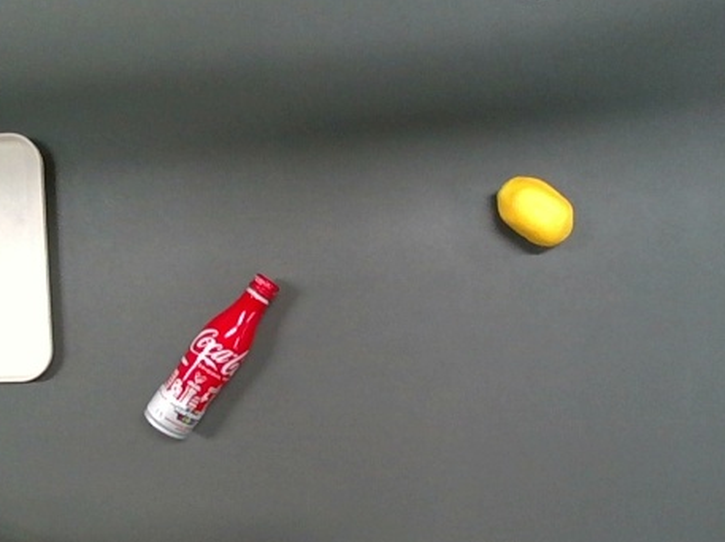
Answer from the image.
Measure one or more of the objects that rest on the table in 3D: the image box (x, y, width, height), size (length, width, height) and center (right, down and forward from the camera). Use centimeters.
yellow lemon: [497, 176, 77, 71], [8.2, 5.5, 3.8], [17.7, -6.1, 65.5] cm

